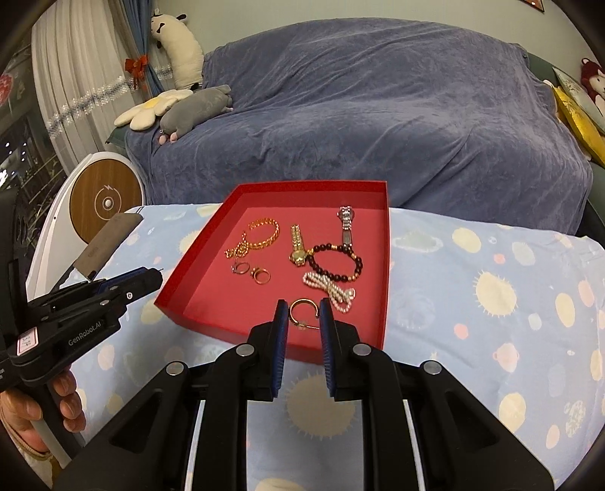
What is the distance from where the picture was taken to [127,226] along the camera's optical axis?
1.450 ft

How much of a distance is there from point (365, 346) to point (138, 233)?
52.6 centimetres

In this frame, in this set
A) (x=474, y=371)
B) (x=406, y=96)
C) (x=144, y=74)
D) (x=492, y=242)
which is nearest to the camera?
(x=474, y=371)

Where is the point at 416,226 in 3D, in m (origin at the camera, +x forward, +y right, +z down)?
(0.302, 0.161, -0.027)

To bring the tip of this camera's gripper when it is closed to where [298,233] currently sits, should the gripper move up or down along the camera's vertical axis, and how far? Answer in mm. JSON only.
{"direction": "up", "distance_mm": 53}

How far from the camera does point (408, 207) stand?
703mm

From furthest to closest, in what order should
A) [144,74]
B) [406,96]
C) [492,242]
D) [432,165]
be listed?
[144,74] → [406,96] → [432,165] → [492,242]

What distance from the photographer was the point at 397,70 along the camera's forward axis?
76.1 centimetres

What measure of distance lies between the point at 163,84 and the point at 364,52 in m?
1.470

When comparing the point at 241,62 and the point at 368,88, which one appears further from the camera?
the point at 241,62

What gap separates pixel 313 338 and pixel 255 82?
4.550 ft

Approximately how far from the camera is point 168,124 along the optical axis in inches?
36.25

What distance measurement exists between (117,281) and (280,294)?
0.583ft

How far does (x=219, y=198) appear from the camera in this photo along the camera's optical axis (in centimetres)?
96.1

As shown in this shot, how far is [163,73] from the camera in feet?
4.123

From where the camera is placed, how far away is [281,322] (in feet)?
0.328

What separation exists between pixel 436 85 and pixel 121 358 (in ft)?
4.298

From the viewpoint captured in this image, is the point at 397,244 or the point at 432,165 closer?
the point at 397,244

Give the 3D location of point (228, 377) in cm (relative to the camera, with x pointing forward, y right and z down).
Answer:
(6.3, -2.3, 4.2)

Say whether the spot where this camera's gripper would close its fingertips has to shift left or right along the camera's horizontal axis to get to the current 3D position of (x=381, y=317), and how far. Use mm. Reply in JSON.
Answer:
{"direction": "right", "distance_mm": 67}

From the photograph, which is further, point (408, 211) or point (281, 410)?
point (408, 211)

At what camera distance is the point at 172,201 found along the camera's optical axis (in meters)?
1.064

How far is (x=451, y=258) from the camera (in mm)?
252

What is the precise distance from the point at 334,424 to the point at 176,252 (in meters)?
0.346

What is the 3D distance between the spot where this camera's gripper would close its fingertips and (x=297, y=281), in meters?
0.147

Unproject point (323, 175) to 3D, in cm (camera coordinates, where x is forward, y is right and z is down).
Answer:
(75.5, 7.1, -23.6)

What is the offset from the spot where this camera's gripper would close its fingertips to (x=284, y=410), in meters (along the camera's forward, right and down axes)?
(0.043, -0.018, 0.113)
